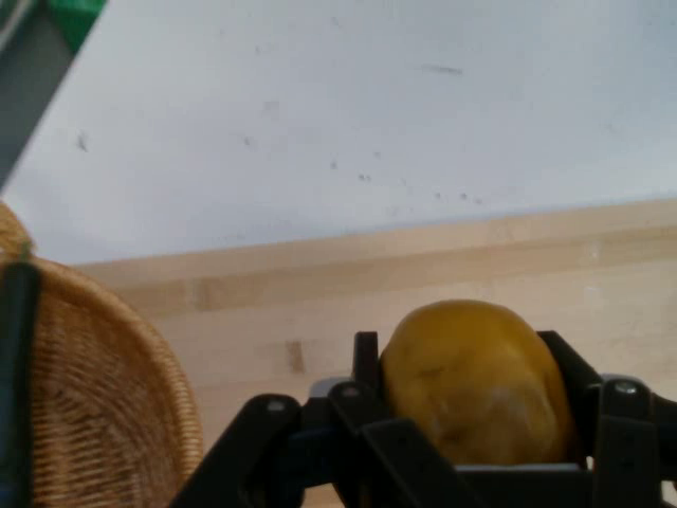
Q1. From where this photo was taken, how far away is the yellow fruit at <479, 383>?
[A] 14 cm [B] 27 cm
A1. A

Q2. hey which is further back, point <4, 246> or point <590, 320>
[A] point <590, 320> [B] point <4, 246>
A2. A

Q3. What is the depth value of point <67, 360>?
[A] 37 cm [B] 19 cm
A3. A

